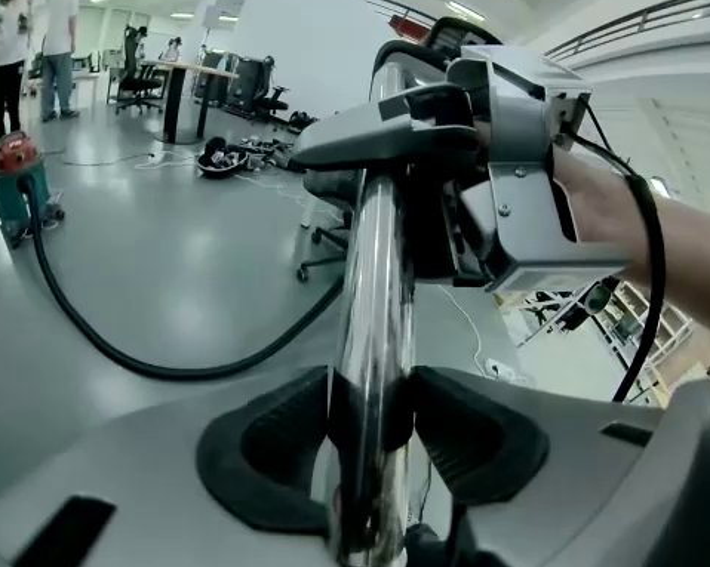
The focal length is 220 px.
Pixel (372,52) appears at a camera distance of 2.8 m.
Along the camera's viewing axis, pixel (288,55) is 2.9 m out.
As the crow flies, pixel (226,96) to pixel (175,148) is 2.8 m.
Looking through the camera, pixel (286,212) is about 1.6 m away.
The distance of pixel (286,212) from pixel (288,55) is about 4.0 m.
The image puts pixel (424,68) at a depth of 0.5 m.
